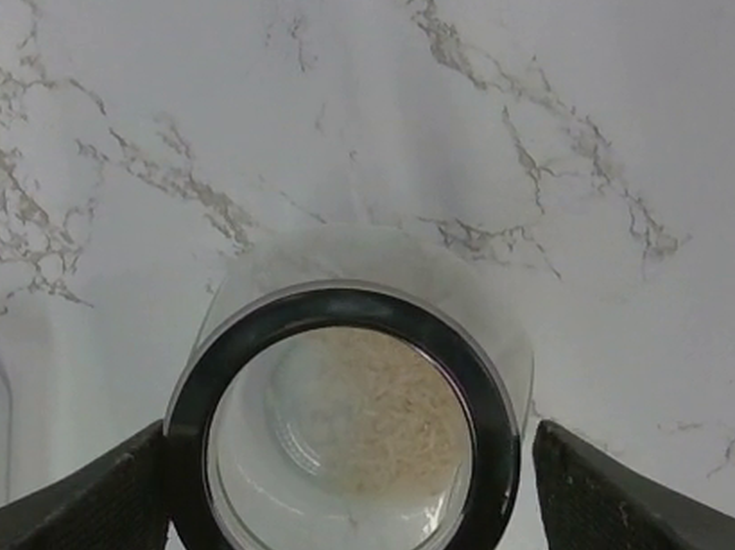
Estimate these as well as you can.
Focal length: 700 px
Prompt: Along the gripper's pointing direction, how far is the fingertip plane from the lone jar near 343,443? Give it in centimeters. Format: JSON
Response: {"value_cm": 3.9}

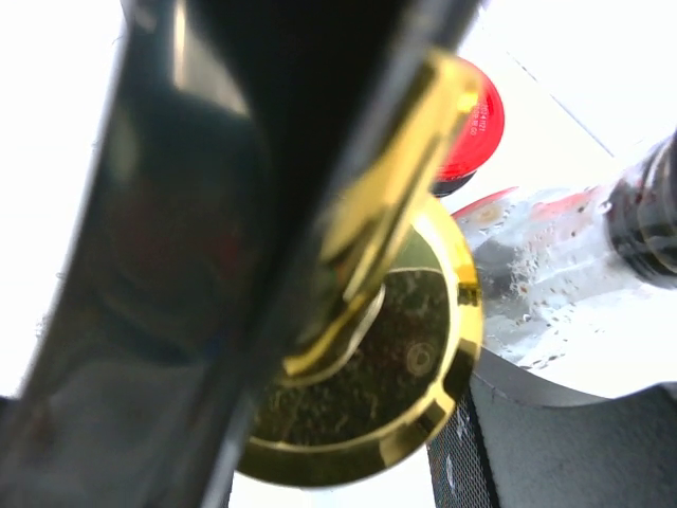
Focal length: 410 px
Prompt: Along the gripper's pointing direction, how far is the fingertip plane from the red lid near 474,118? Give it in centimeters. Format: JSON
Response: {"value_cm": 9.2}

